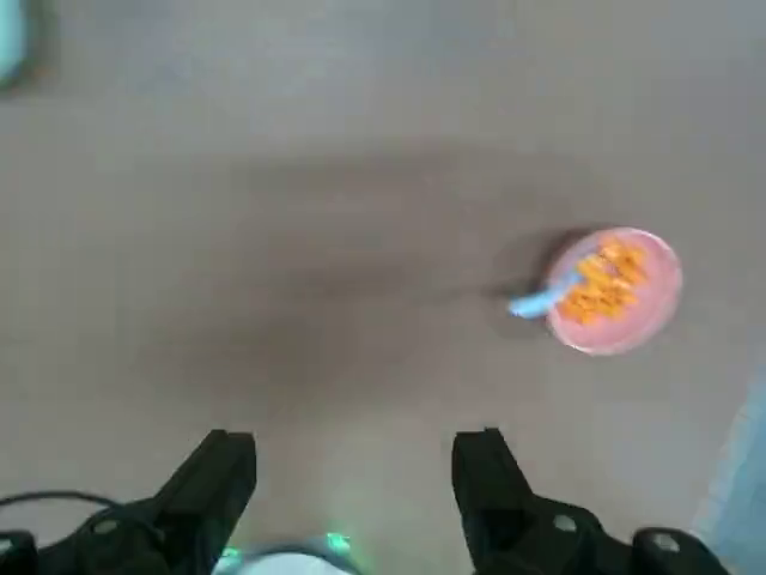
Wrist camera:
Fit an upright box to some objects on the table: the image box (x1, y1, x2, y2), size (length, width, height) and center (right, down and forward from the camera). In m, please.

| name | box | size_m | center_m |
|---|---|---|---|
| pink bowl | [547, 228, 682, 356] | [0.135, 0.133, 0.059] | [0.231, -0.002, 0.484] |

